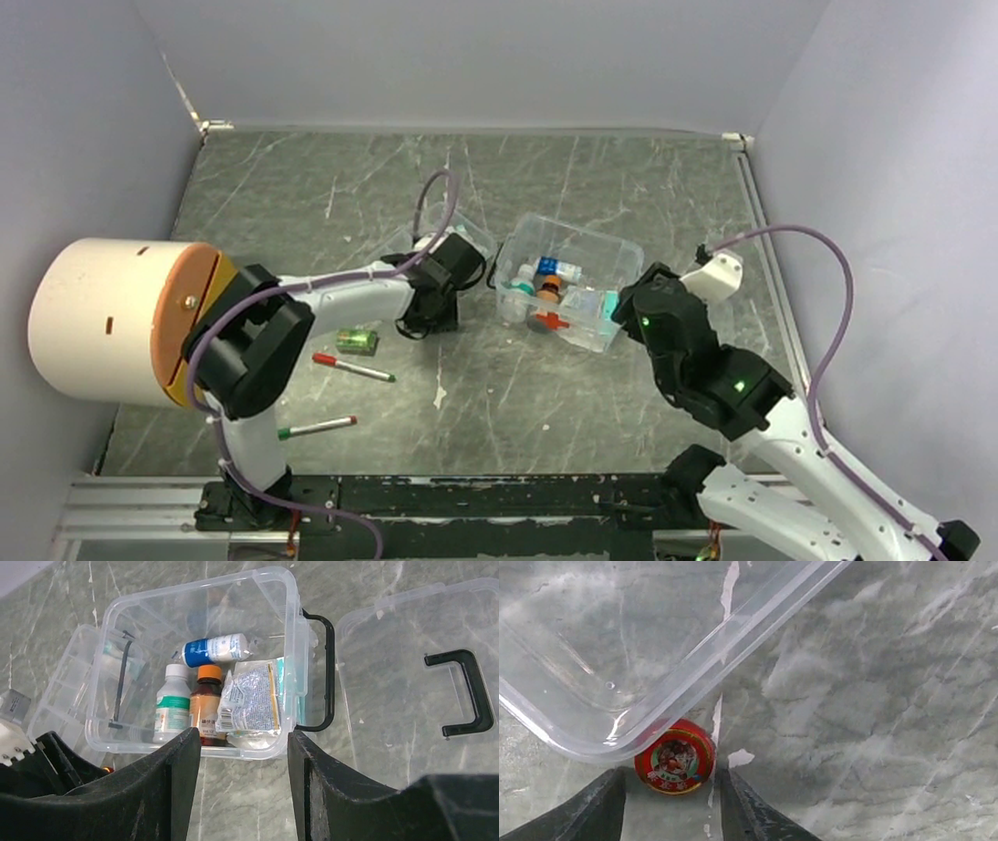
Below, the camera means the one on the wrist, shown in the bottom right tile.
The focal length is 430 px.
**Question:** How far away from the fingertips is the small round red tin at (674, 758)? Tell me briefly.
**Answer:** 0.4 in.

